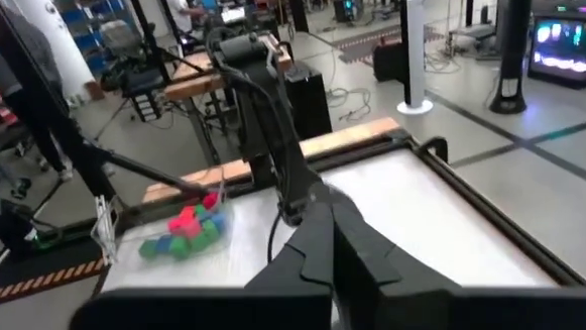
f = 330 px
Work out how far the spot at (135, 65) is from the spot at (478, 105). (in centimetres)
Best guess: 294.6 centimetres.

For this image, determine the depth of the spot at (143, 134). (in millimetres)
3822 millimetres from the camera.

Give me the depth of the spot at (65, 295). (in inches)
The depth is 25.9 inches.

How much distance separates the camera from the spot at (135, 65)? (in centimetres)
221.0 centimetres.

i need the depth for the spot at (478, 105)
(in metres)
Roughly 3.077 metres.

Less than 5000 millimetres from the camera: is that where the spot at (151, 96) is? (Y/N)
Y.

